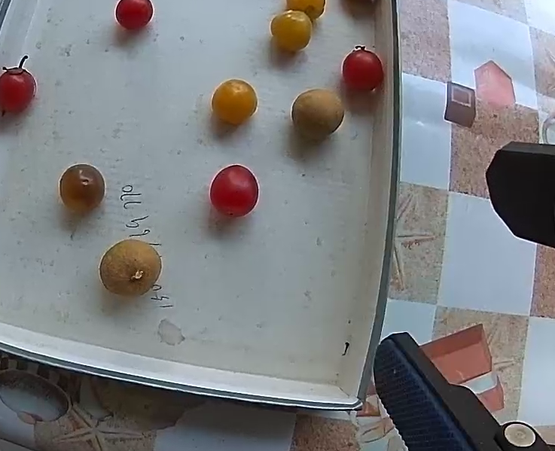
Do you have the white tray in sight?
Yep
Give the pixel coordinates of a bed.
Not in frame
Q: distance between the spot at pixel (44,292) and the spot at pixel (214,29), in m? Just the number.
0.167
